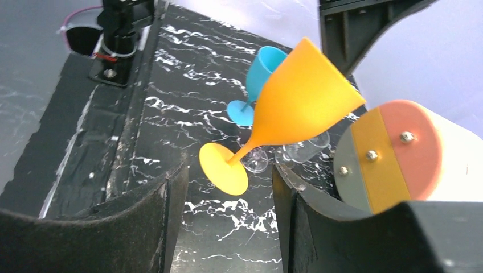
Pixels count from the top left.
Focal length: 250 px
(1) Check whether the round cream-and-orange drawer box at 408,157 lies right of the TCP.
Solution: yes
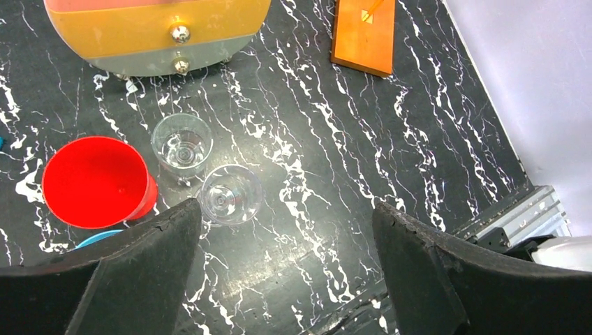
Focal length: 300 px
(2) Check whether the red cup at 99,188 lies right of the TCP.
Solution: no
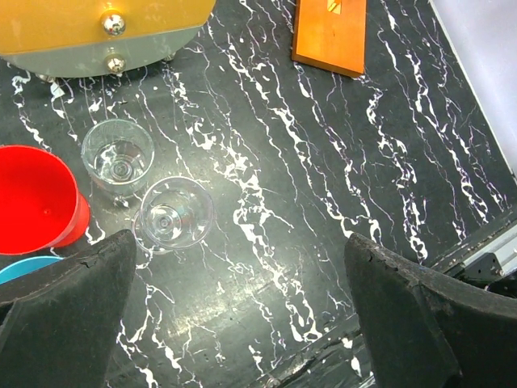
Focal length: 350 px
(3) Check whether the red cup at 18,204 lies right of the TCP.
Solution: no
